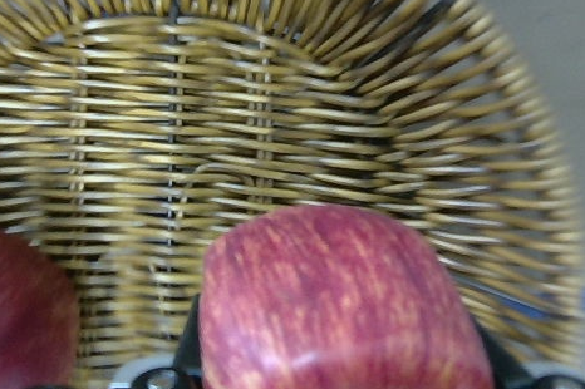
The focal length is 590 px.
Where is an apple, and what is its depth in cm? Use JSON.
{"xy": [337, 330], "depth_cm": 10.6}
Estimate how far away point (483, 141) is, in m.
0.183
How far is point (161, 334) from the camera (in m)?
0.223
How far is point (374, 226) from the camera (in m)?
0.126
